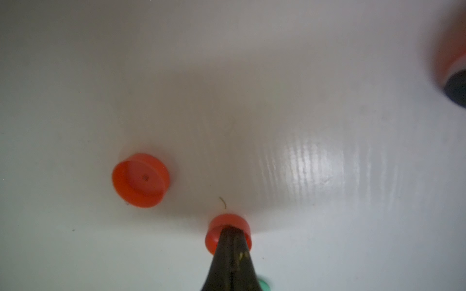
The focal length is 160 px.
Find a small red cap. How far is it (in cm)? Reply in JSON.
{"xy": [139, 175], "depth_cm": 8.4}
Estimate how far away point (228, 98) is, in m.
0.070
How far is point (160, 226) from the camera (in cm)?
10.0
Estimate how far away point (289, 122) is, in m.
0.072
